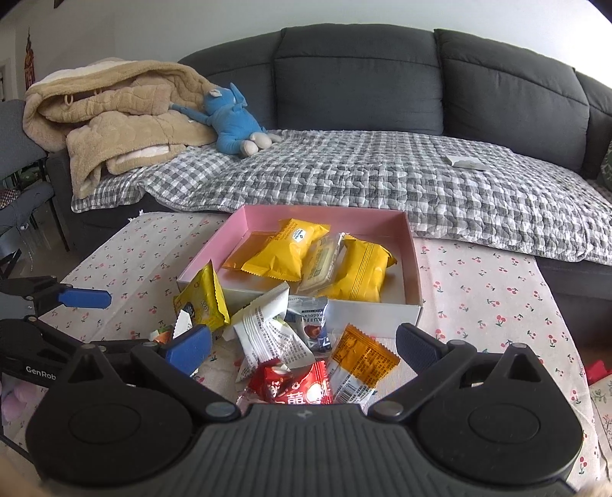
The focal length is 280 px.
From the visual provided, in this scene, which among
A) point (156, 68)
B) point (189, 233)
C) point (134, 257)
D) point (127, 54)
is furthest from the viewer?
point (127, 54)

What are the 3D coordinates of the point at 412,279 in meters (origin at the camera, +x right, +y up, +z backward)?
(0.116, -0.021, -0.288)

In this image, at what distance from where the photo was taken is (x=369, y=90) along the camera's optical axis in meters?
0.763

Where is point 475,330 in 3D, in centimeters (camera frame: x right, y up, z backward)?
(18.4, -7.6, -25.8)

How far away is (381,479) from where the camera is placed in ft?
0.117

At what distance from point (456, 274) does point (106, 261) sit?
564 millimetres

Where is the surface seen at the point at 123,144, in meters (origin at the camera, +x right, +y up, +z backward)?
(-0.500, 0.321, -0.628)

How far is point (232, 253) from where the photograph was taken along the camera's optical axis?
0.408 meters

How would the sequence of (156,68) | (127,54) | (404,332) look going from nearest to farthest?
(404,332)
(156,68)
(127,54)

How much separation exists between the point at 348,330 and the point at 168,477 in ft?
0.631

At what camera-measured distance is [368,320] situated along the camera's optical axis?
0.257m

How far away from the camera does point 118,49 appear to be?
3.560ft

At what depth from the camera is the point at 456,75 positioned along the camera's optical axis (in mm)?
672

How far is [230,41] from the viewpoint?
3.197 ft

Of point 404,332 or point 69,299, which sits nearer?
point 404,332

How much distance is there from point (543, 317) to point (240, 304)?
36.2 cm

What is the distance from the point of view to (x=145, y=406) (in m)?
0.051

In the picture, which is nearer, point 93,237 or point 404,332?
point 404,332

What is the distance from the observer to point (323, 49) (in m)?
0.779

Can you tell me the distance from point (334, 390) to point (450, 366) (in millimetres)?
151

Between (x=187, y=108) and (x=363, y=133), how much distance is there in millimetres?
614

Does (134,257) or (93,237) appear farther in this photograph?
(93,237)

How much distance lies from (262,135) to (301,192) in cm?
33.7
